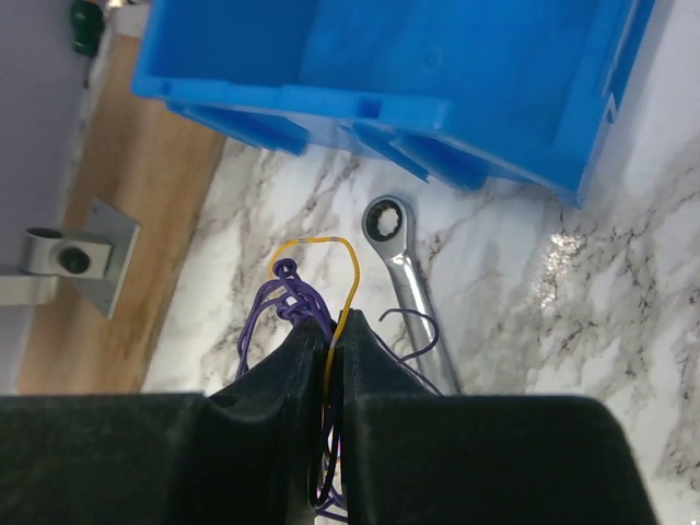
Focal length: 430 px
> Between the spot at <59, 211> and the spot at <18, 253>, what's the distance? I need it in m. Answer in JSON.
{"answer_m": 0.074}
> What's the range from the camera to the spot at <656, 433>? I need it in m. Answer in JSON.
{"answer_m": 0.189}
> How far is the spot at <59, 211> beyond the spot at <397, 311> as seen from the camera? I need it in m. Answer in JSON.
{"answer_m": 0.272}
